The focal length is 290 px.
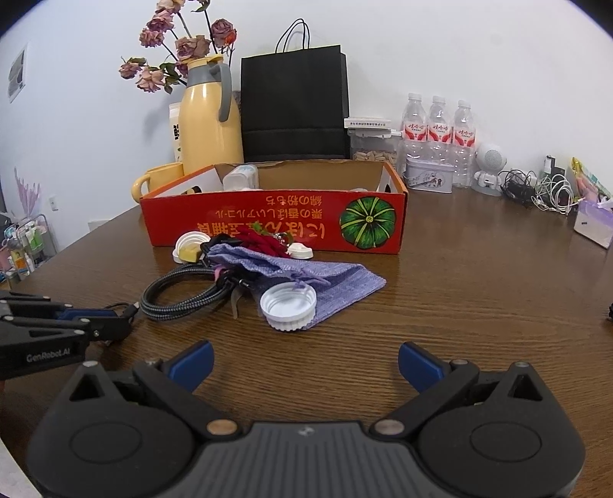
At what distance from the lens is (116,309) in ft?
0.763

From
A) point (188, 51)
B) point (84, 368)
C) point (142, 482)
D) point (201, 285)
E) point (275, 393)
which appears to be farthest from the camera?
point (188, 51)

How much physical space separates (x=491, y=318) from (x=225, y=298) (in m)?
0.233

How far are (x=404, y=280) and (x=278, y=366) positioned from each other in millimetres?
148

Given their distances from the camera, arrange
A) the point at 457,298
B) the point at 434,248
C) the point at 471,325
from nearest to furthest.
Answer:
the point at 471,325 < the point at 457,298 < the point at 434,248

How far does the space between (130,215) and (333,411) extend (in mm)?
578

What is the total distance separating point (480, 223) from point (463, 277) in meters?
0.205

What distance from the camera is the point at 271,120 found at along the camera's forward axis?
59.6cm

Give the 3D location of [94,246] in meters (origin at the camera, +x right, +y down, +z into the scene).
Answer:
(-0.361, -0.051, 0.386)

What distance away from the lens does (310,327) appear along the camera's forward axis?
0.209 m

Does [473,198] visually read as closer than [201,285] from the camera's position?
No

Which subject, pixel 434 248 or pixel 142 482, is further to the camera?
pixel 434 248

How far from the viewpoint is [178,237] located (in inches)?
13.27

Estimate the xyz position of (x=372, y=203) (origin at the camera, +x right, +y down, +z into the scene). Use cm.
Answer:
(6.7, -7.4, 27.6)

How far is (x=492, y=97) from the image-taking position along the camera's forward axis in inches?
19.80

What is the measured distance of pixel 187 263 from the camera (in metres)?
0.280

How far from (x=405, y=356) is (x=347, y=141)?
22.54 inches

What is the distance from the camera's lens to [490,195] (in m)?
0.560

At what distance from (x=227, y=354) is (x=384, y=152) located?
53.6cm

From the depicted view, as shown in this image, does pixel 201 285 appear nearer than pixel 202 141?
Yes

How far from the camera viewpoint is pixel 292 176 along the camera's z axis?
495 millimetres

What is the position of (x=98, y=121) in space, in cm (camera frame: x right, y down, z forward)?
(-85.3, -63.5, 80.3)

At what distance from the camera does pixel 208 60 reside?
1.421 ft
